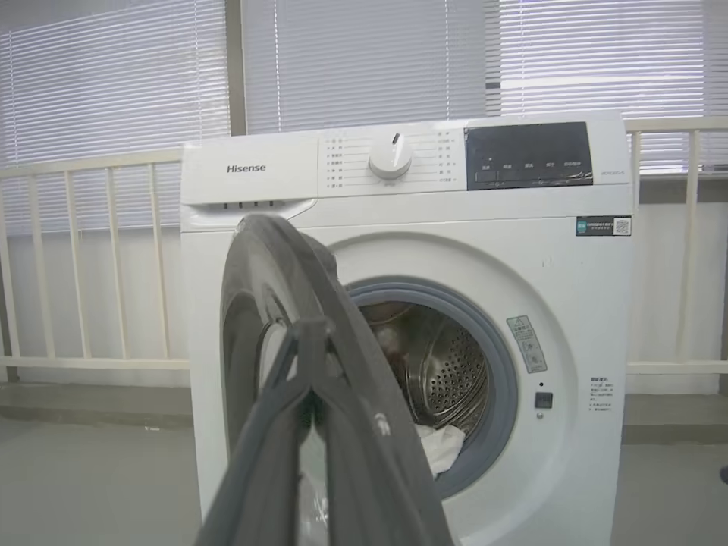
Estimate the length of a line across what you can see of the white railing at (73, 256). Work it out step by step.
Real span ≈ 88.2 cm
Opposite edges: (64, 161), (85, 368)
Span in the image = √((85 - 64)² + (368 - 161)²) = 208 px
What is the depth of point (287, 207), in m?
0.521
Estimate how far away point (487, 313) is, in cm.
50.6
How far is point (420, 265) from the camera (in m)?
0.509
